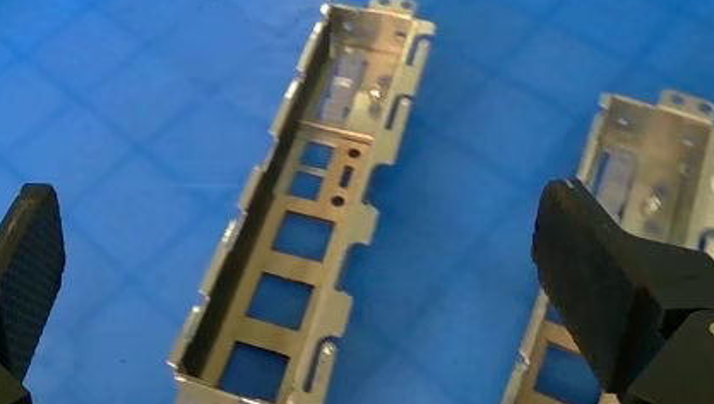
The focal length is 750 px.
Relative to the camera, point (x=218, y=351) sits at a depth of 19 cm.
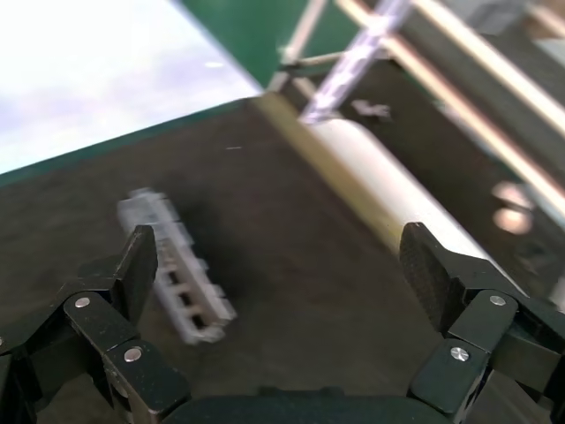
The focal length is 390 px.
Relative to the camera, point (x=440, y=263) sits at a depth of 13 cm.
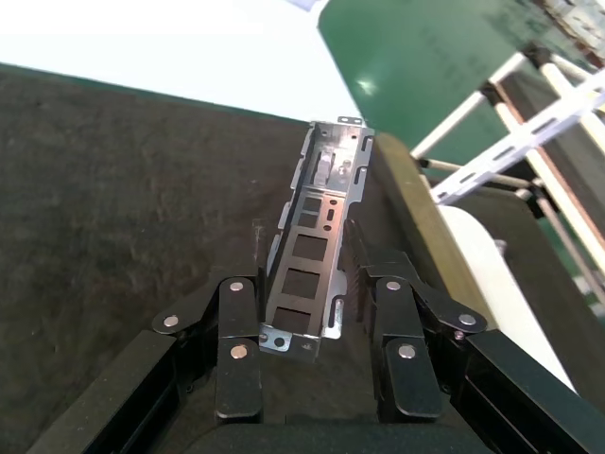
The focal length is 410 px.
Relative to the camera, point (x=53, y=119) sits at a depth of 24 cm.
